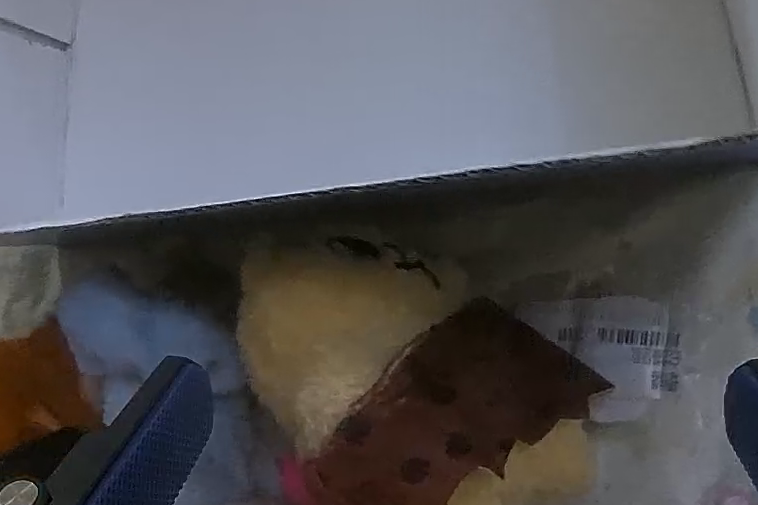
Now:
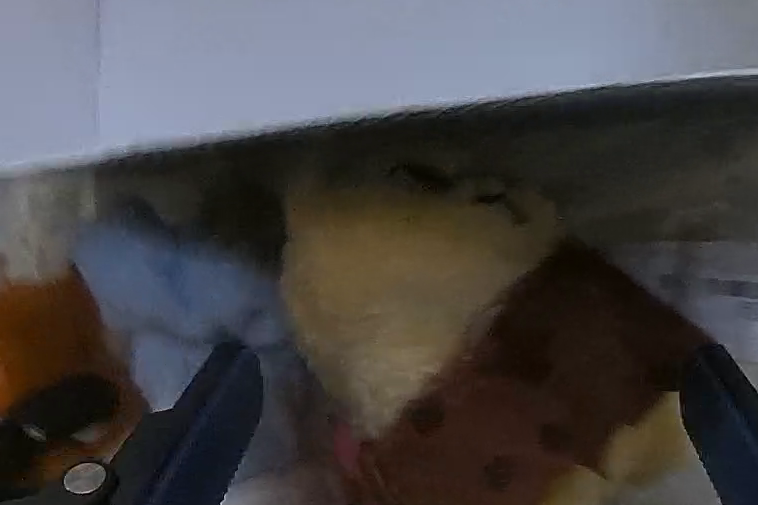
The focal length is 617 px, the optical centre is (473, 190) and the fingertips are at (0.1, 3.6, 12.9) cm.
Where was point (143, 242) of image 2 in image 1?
[120, 302]
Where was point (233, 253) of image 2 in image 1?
[196, 314]
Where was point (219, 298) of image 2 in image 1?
[184, 350]
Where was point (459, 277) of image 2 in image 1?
[384, 326]
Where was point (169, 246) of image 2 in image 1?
[142, 306]
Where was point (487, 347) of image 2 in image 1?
[402, 377]
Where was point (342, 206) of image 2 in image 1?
[288, 270]
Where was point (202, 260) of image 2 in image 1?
[170, 318]
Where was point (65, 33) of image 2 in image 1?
[36, 110]
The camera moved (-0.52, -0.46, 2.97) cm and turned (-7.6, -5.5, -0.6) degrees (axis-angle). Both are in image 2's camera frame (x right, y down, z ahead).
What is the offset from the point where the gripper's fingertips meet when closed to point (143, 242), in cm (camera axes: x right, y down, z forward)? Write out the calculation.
Match in image 1: (120, 302)
Lens distortion: too large to triangulate
Depth ≈ 14.1 cm
Right of the camera ≈ -8.4 cm
Down from the camera ≈ 1.3 cm
Offset = (right, down, depth) − fingertips = (-8.4, 1.3, 14.1) − (0.1, 3.6, 12.9) = (-8.5, -2.3, 1.2) cm
If I closed now, would that point be between the fingertips? no
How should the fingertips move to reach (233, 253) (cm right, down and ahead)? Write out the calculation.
Match in image 1: (196, 314)
Lens distortion: too large to triangulate
Depth ≈ 15.5 cm
Right of the camera ≈ -6.4 cm
Down from the camera ≈ 1.7 cm
Offset = (right, down, depth) − fingertips = (-6.4, 1.7, 15.5) − (0.1, 3.6, 12.9) = (-6.5, -1.9, 2.6) cm
If I closed now, would that point be between the fingertips? no
